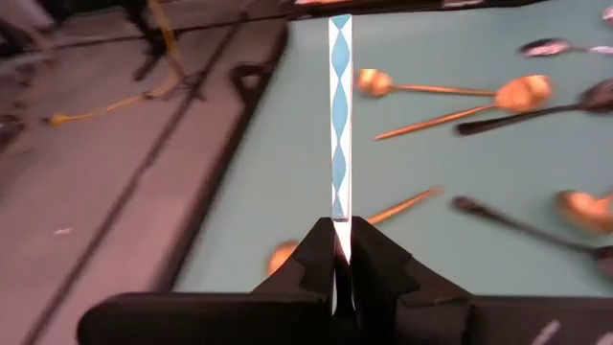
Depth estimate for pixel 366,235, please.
About 8.9 cm

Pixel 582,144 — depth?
About 32.4 cm

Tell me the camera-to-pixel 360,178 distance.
About 36.6 cm

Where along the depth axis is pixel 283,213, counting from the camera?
About 36.3 cm

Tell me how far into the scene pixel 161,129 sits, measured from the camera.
About 202.4 cm

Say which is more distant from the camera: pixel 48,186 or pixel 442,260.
Pixel 48,186

